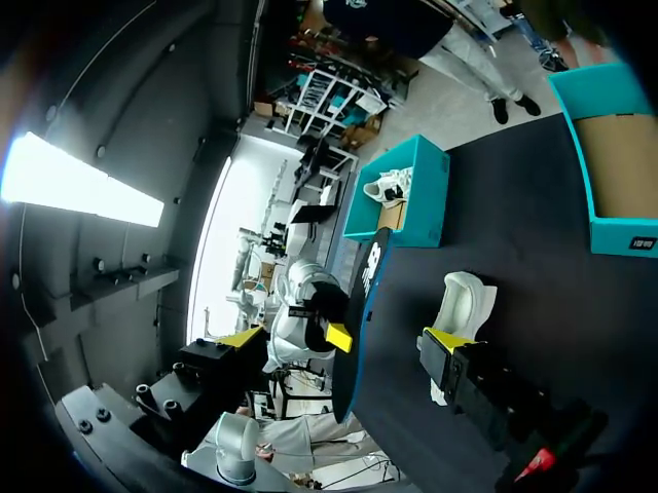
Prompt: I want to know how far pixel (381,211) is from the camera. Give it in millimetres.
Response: 877 mm

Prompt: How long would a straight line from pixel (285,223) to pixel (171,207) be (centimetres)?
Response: 262.3 cm

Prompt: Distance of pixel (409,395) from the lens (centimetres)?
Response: 47.7 cm

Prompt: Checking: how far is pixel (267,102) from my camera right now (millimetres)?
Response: 3532 mm

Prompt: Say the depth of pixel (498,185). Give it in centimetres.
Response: 40.3 cm

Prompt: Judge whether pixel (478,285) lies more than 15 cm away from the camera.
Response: yes

